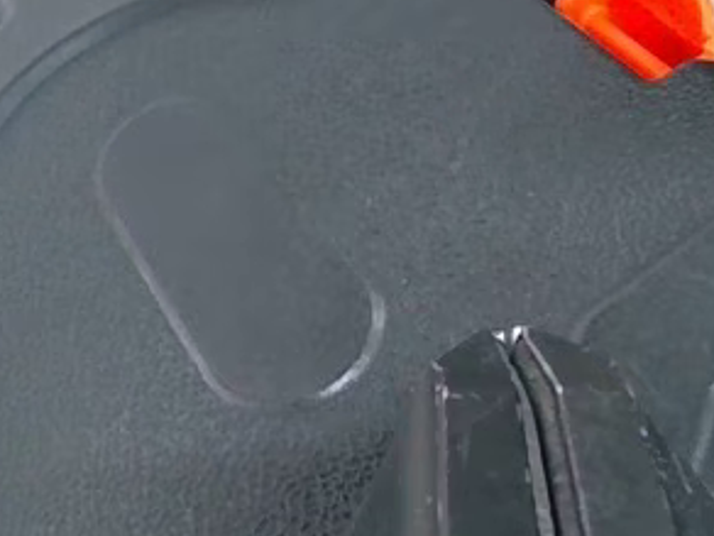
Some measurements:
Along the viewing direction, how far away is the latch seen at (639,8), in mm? 149 millimeters.
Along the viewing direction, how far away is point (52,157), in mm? 164 millimeters.
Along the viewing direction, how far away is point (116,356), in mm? 135 millimeters.
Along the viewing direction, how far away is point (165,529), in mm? 116 millimeters.
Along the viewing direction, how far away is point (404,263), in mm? 126 millimeters.
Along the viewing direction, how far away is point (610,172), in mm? 123 millimeters.
